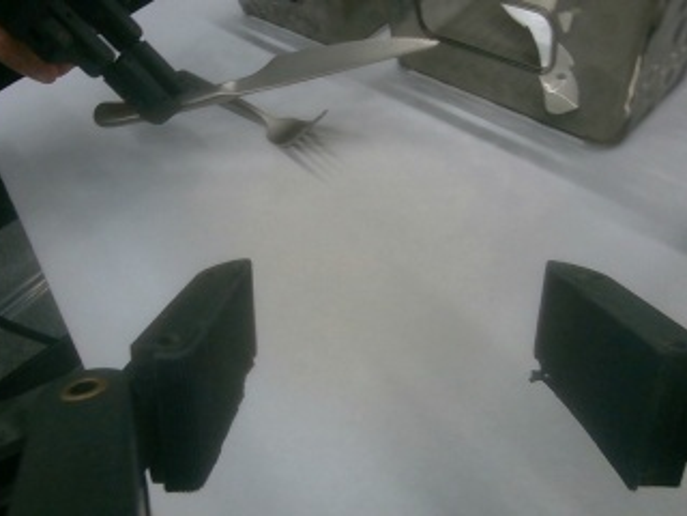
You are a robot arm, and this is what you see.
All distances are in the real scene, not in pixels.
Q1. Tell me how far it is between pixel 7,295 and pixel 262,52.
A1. 123.6 cm

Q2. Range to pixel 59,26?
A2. 24.2 cm

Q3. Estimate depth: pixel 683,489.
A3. 12.6 cm

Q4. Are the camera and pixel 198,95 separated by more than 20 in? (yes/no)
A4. No

